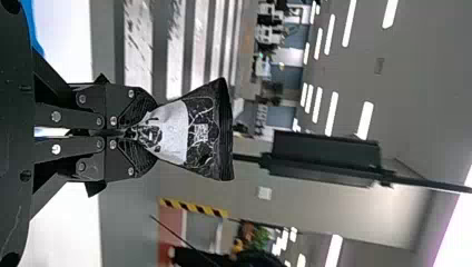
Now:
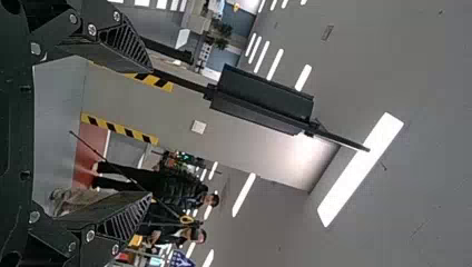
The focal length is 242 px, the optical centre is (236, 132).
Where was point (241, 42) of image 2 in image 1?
[294, 95]
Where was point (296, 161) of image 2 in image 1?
[385, 216]
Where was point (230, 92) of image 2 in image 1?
[286, 157]
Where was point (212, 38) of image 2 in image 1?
[265, 98]
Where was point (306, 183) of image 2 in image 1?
[406, 239]
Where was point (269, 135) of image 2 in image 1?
[342, 190]
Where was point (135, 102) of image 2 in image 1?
[201, 180]
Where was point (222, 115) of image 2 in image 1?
[283, 179]
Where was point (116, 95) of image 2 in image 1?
[184, 176]
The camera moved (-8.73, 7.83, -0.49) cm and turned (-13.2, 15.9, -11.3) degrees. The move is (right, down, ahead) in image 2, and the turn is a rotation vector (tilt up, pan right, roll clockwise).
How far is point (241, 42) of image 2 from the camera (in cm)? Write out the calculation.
In image 1: (294, 95)
Lens distortion: small
With the camera's turn undone = (294, 95) rotated by (13.2, -15.9, 11.3) degrees = (239, 43)
Shift in x = 239 - 241 = -2 px, too small to triangulate
Estimated depth ≈ 1365.5 cm
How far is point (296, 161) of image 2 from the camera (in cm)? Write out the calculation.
In image 1: (385, 216)
Lens distortion: small
With the camera's turn undone = (385, 216) rotated by (13.2, -15.9, 11.3) degrees = (288, 169)
Shift in x = 288 - 296 = -8 px, too small to triangulate
Estimated depth ≈ 273.5 cm
